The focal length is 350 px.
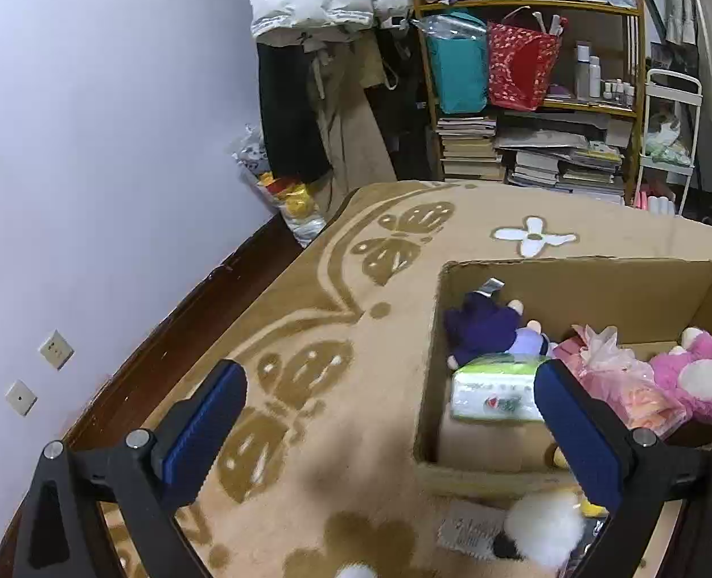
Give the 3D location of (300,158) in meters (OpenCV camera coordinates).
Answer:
(-0.179, -0.404, 1.038)

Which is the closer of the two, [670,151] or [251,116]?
[670,151]

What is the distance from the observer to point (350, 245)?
0.505 metres

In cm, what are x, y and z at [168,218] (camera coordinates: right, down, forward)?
(-59.3, -20.8, 97.2)

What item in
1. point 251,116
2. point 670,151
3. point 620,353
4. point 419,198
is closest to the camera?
point 620,353

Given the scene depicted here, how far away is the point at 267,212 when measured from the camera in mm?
1300

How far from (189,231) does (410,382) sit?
0.989 metres

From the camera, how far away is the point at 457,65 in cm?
82.0

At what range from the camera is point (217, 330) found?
1195 mm

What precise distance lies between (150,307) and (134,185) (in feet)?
1.261

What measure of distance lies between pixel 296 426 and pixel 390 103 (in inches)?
42.50

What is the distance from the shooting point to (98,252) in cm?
80.4

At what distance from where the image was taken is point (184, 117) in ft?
2.951

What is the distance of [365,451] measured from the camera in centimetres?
26.8

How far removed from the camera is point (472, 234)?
440 mm

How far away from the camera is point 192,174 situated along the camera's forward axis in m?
0.994

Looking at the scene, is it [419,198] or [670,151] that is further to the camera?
[670,151]

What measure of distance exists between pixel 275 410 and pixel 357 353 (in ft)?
0.329

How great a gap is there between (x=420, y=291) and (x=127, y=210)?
904 mm

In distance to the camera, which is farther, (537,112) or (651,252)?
(537,112)

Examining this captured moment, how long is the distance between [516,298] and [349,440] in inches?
7.03

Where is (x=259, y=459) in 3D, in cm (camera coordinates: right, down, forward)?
(-9.1, 15.6, 28.6)

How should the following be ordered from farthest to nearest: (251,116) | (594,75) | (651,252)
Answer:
(251,116), (594,75), (651,252)
